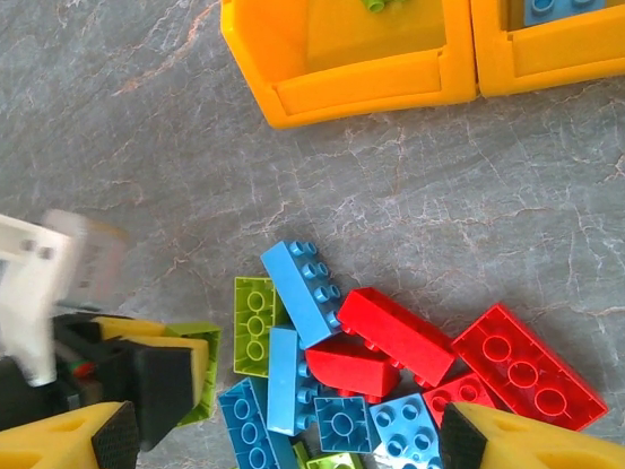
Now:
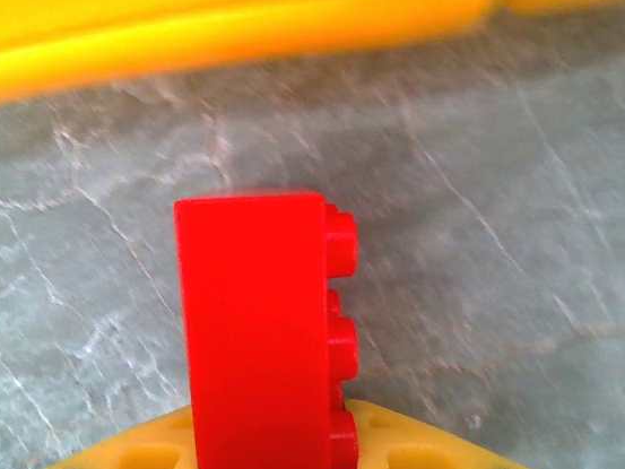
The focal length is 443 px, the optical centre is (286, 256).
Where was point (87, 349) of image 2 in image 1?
[340, 208]
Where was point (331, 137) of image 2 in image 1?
[440, 135]
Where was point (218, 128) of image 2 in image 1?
[402, 131]
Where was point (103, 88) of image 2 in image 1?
[365, 117]
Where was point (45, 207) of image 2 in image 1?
[336, 156]
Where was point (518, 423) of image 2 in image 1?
[500, 245]
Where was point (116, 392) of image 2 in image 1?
[347, 225]
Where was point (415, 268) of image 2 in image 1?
[465, 182]
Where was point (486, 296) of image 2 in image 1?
[491, 193]
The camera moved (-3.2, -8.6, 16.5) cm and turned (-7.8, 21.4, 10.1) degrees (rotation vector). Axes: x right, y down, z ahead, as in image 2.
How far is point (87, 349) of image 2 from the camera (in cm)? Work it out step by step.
Match in image 1: (340, 208)
Lens distortion: small
Without the rotation = (340, 208) rotated by (7.8, -21.4, -10.1) degrees = (156, 149)
Shift in y = 149 − 349 = -200 px
Pixels from centre = 149 − 256 = -107 px
Depth = (focal length × move down − pixels from centre × move ahead) / shift = (443 × (-8.6) − (-107) × 16.5) / (-200) = (-3809.8 − (-1765.5)) / (-200) = -2044.3 / (-200) = 10.2 cm
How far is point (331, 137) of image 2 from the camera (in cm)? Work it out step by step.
Match in image 1: (440, 135)
Lens distortion: small
Without the rotation = (440, 135) rotated by (7.8, -21.4, -10.1) degrees = (244, 64)
Shift in x = 244 − 331 = -87 px
Pixels from centre = 244 − 286 = -42 px
Depth = (focal length × move right − pixels from centre × move ahead) / shift = (443 × (-3.2) − (-42) × 16.5) / (-87) = (-1417.6 − (-693)) / (-87) = -724.6 / (-87) = 8.3 cm
